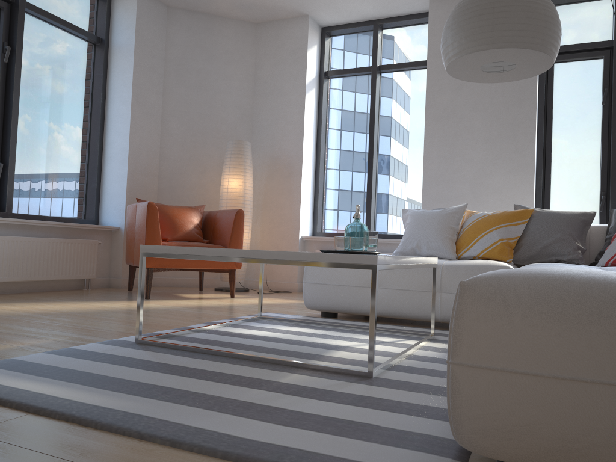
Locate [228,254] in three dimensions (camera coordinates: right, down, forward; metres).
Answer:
(-0.32, 0.09, 2.16)

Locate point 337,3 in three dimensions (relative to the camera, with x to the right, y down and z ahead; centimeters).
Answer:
(30, -234, 548)

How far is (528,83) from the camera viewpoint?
4.82m

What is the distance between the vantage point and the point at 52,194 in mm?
5011

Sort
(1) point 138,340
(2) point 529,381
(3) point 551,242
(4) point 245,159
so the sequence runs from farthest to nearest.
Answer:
1. (4) point 245,159
2. (3) point 551,242
3. (1) point 138,340
4. (2) point 529,381

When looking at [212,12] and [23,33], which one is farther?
[212,12]

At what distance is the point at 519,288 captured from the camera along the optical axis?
1.08 metres

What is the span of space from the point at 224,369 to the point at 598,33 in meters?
4.94

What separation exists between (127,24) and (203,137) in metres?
1.33

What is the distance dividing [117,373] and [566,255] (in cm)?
294

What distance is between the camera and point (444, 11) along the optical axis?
5169mm

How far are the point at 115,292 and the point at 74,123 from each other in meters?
1.74

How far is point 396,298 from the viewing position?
3348 mm

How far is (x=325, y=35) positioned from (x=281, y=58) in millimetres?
607

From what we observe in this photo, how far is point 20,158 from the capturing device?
4.70 metres

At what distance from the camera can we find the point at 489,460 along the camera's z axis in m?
1.20

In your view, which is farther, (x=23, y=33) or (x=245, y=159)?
(x=245, y=159)

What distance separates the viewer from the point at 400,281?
334 cm

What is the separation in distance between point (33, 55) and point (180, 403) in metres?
4.44

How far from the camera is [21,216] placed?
181 inches

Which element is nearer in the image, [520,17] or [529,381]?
[529,381]

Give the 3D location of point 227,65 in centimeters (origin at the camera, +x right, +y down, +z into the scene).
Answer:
(-89, -184, 593)

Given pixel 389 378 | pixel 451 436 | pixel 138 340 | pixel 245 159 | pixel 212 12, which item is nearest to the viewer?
pixel 451 436
